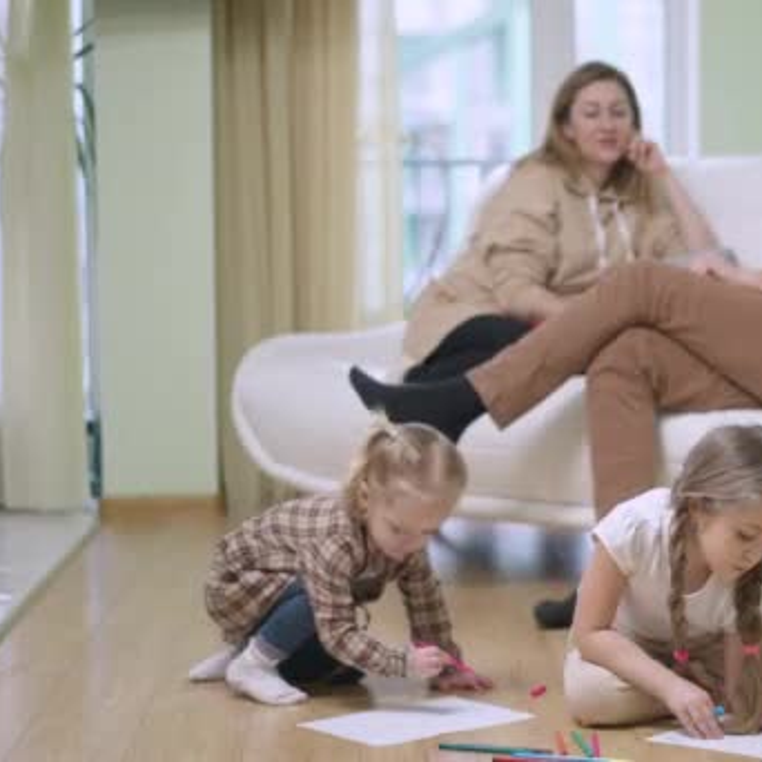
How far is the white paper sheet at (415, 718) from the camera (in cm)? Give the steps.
Edges: (301, 727), (531, 715)
Real size ≈ 30.9 cm
Size in pixels = √((531 - 301)² + (727 - 715)²) = 230 px
Focal length ≈ 1980 px
Distance from the camera = focal length · real size / size in pixels = 1980 · 30.9 / 230 = 266.0 cm
